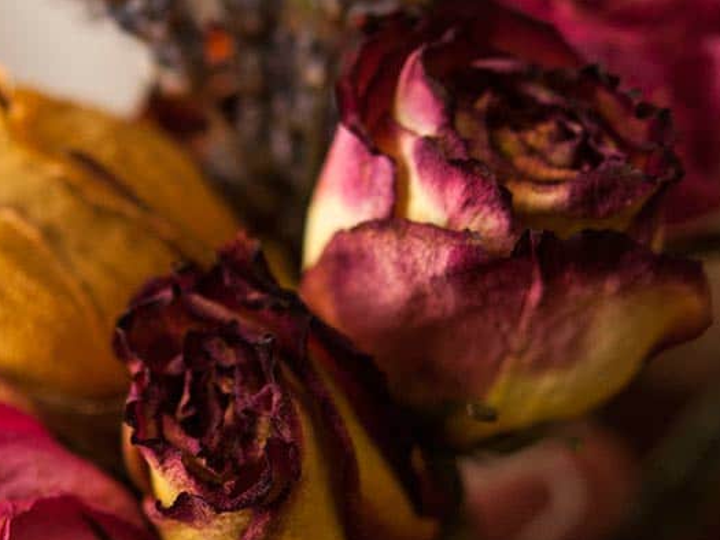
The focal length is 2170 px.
Q: I need the width of the rose bud at pixel 495,221. (Unit: m) Round it. Digits only.
A: 0.04
Q: Compute the real length of the wilted petal at pixel 506,318. (Unit: m) Round it. Digits only.
A: 0.04
Q: How far away does the wilted petal at pixel 506,318 sit from the point where this was shot? (Unit: m) Round it. Digits only.
A: 0.20
Q: how far away is the orange-tinged rose bud at pixel 276,462 from the camera in this shot
(Unit: m) Round it. Digits only.
A: 0.19
